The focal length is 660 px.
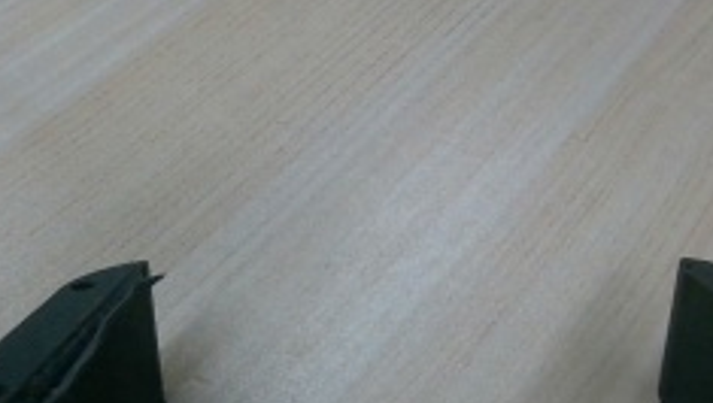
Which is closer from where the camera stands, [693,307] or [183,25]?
[693,307]

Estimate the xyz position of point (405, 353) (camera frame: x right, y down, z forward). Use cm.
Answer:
(0.9, 2.7, 11.5)

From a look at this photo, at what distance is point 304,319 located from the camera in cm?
11.8

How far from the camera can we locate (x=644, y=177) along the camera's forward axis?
0.135 metres

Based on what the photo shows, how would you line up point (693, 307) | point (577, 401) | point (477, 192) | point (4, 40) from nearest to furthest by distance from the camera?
point (693, 307) < point (577, 401) < point (477, 192) < point (4, 40)

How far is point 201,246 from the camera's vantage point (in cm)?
12.6

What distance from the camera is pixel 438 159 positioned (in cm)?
13.8

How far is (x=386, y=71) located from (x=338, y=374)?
71 mm

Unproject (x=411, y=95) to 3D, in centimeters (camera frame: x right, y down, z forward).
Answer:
(1.2, -2.3, 14.7)

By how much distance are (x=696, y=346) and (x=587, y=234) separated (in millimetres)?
46

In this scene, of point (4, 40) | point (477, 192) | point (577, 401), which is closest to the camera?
point (577, 401)

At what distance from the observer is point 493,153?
0.138 meters

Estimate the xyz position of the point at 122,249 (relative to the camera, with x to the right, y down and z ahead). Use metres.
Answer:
(-0.045, 0.009, 0.126)

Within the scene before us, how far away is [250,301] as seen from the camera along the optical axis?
0.120 metres

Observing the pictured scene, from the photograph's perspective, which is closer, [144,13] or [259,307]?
[259,307]

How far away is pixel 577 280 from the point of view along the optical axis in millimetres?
122

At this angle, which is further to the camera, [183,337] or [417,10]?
[417,10]

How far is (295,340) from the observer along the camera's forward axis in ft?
0.381

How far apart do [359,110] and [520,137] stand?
0.035 meters

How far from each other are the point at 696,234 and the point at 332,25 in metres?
0.092

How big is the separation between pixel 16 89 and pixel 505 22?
112 mm

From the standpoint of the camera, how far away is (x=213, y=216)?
130 mm
